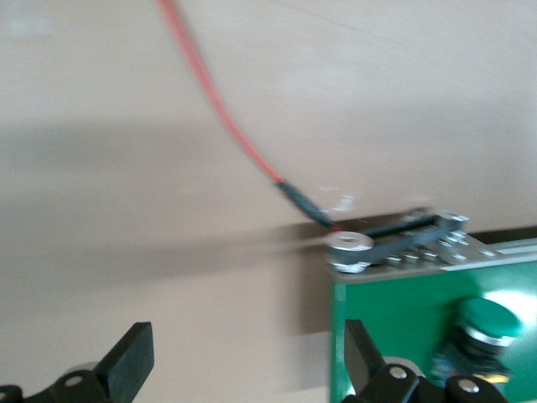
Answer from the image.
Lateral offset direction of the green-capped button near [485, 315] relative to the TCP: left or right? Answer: right
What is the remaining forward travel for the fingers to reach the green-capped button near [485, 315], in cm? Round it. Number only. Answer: 8
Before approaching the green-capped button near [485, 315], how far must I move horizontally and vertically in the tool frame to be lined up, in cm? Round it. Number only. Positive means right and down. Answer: 17, 3
